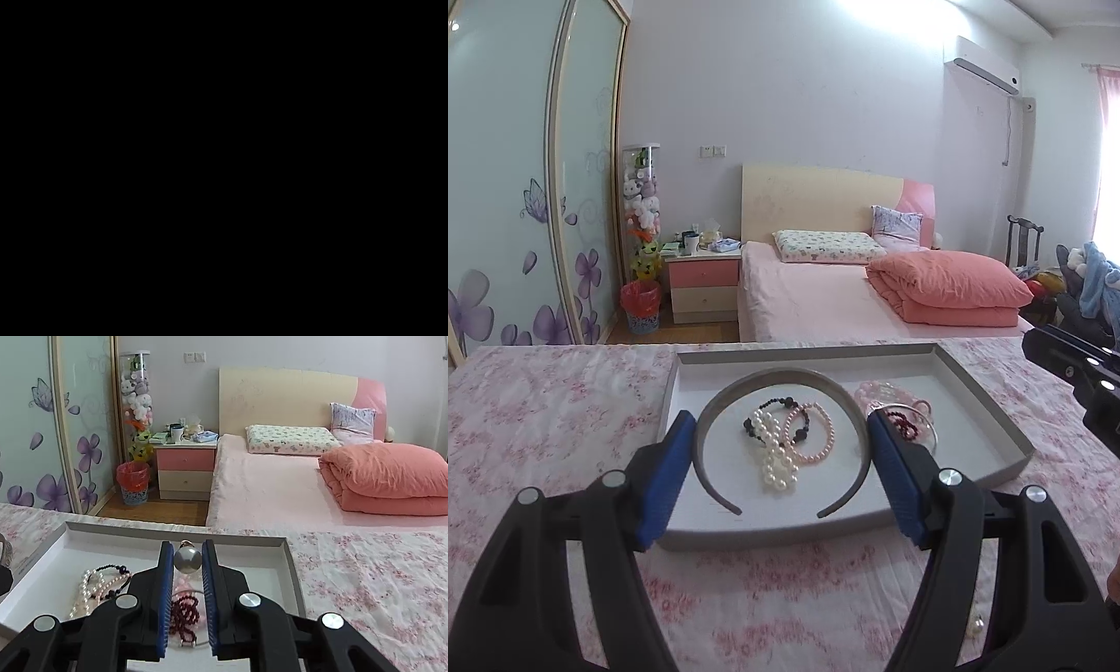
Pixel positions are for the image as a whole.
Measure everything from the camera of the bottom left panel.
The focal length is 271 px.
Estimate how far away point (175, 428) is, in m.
2.056
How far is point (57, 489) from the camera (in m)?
1.487
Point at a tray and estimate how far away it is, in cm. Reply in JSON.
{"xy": [293, 572], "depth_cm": 27.3}
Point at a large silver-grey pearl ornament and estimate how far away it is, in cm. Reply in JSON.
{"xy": [187, 561], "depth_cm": 11.7}
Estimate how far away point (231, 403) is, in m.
2.028
